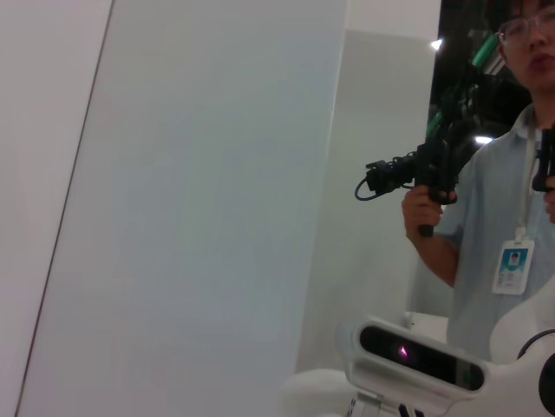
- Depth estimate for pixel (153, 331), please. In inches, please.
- Approx. 30.4 in.
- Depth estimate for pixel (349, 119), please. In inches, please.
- Approx. 78.5 in.
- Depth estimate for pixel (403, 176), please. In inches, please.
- Approx. 42.2 in.
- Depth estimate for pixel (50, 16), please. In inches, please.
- Approx. 27.7 in.
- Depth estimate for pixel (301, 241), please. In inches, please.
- Approx. 31.9 in.
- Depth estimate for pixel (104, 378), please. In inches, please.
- Approx. 29.8 in.
